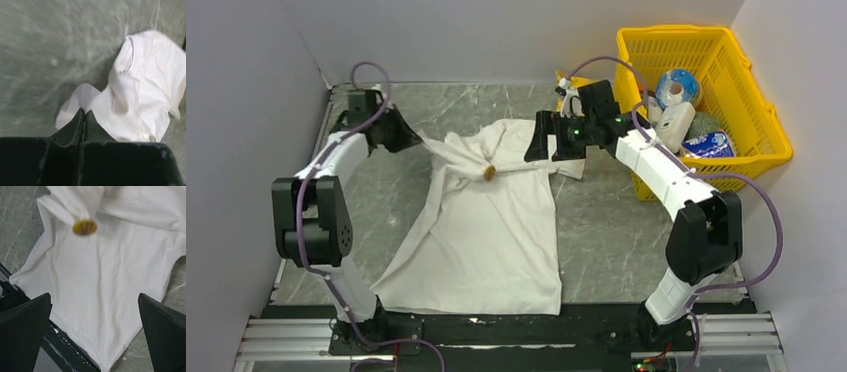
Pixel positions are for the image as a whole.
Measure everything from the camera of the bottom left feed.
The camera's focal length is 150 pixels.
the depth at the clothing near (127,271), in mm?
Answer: 313 mm
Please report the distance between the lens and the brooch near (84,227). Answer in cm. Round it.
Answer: 28 cm
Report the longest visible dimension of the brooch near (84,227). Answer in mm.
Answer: 45 mm
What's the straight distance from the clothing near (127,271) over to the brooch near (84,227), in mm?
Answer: 122 mm
